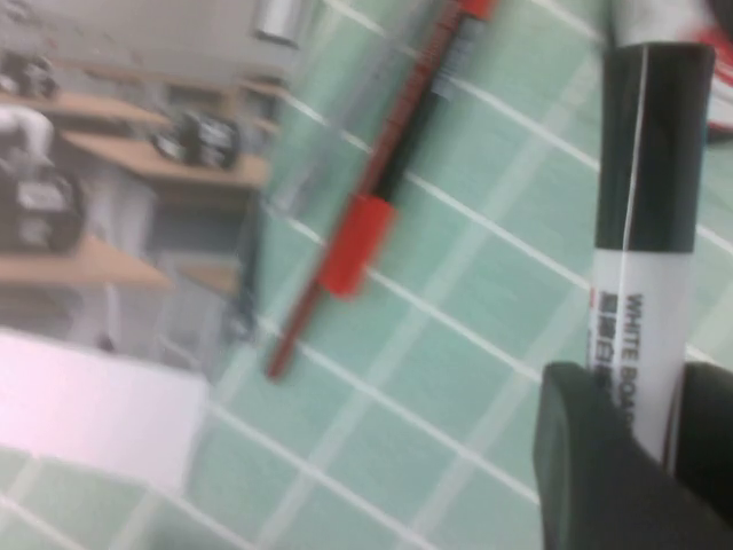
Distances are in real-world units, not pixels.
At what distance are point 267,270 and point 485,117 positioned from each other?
0.11m

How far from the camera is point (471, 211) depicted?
0.28m

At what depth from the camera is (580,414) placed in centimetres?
8.8

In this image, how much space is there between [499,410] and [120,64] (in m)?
0.21

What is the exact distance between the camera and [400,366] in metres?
0.28

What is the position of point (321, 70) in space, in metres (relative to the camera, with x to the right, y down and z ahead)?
(-0.014, -0.085, 0.278)

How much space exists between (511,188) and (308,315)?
95 mm

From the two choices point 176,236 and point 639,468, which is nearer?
point 639,468

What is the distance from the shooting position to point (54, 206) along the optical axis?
28.4 centimetres

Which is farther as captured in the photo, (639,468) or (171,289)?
(171,289)

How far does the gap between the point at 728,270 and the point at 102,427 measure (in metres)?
0.26

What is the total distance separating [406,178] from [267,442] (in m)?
0.12

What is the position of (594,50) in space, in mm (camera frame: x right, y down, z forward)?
(92, -90, 270)

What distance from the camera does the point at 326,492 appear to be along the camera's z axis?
28.0cm

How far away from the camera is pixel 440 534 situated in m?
0.28

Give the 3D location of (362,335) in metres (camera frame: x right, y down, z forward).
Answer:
(0.002, 0.021, 0.279)

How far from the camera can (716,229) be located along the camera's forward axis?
0.27 meters

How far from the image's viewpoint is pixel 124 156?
282 millimetres

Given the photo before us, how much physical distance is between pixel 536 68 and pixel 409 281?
0.10 metres

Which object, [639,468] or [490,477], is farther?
[490,477]

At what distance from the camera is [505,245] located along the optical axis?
275 millimetres
